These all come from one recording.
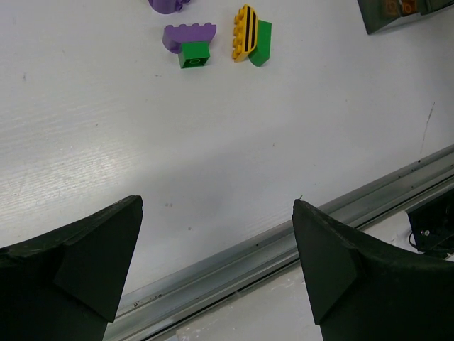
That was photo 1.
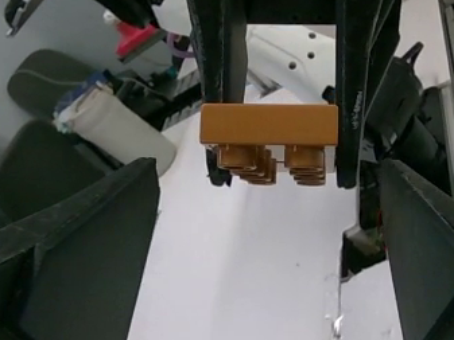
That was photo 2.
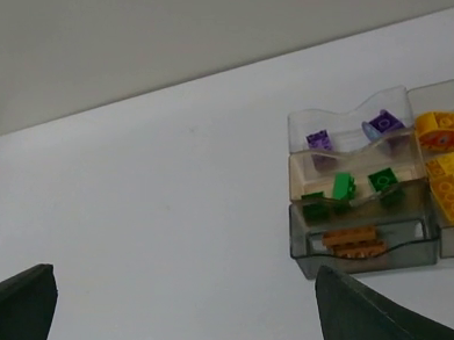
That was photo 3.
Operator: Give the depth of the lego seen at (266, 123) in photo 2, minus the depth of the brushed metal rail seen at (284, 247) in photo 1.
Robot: -286 mm
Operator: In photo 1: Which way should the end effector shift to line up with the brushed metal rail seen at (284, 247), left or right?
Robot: right
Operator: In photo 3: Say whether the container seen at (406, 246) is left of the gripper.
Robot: no
